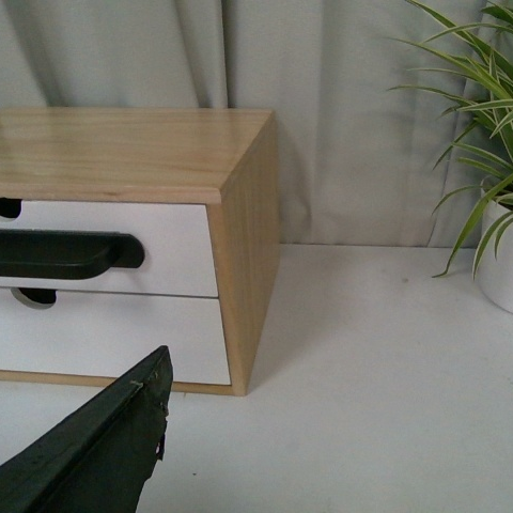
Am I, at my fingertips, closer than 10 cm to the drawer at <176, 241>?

no

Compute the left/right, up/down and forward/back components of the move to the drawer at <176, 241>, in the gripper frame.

left by 10.0 cm, down by 7.1 cm and forward by 19.7 cm

